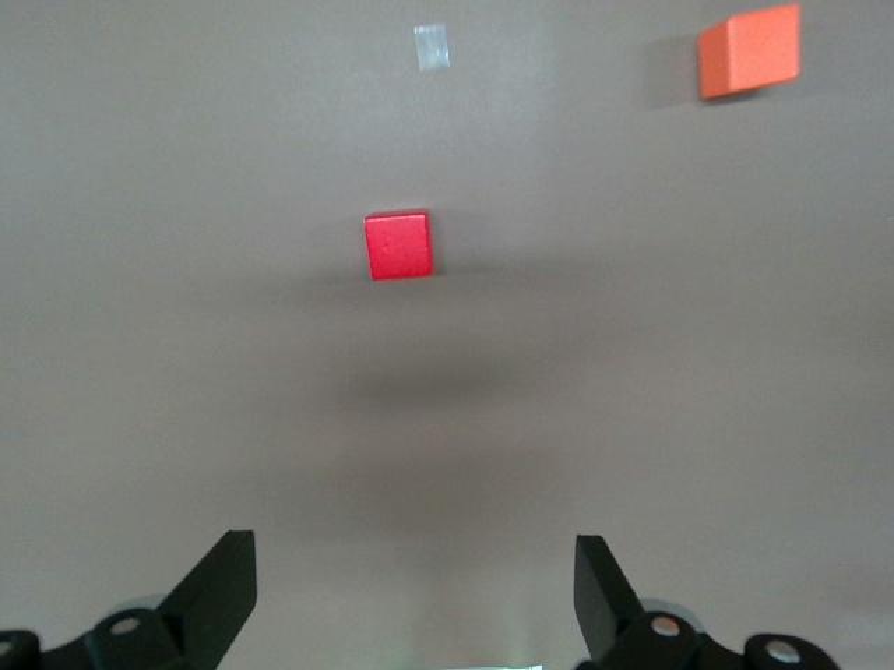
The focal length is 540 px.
Give me the width of the red block at [398, 240], please.
1) 8.5 cm
2) 4.8 cm
3) 15.2 cm
2

